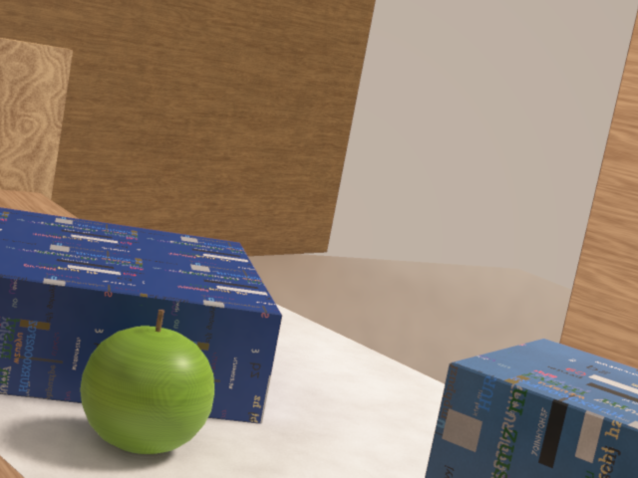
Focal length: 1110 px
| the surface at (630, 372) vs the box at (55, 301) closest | the surface at (630, 372) |
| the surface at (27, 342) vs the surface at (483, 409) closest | the surface at (483, 409) |
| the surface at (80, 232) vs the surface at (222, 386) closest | the surface at (222, 386) |
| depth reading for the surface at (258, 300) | 59.4 cm |
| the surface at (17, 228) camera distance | 65.7 cm |
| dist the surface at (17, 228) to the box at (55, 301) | 12.2 cm |
